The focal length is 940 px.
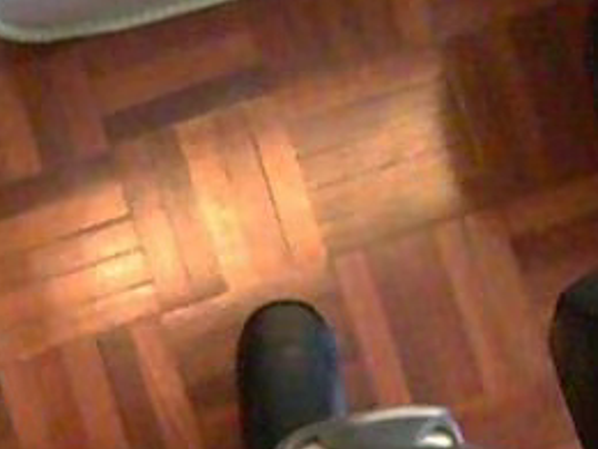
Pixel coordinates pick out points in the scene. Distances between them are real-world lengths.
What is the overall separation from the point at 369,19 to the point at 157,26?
0.144 meters

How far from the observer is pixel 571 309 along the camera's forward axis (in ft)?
0.336

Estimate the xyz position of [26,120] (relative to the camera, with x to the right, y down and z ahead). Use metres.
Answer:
(-0.188, -0.071, 0.625)

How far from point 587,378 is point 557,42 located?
0.591 m

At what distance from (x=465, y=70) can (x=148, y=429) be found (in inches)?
12.76

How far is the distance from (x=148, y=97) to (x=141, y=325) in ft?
0.508

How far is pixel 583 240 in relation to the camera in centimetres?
65.2

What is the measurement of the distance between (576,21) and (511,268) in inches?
6.78

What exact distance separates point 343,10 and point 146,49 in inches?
5.36

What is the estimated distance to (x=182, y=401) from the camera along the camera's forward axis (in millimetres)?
620

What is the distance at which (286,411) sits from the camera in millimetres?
577

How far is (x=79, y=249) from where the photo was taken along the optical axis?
0.623 metres

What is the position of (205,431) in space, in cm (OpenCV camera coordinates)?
(-6.4, 13.9, 61.9)

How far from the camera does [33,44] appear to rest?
0.629 metres

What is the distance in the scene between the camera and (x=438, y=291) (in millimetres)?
638

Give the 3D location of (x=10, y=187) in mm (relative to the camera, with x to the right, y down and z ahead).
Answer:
(-199, -25, 620)

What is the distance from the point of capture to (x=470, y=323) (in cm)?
64.1

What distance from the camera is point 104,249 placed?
0.625 meters
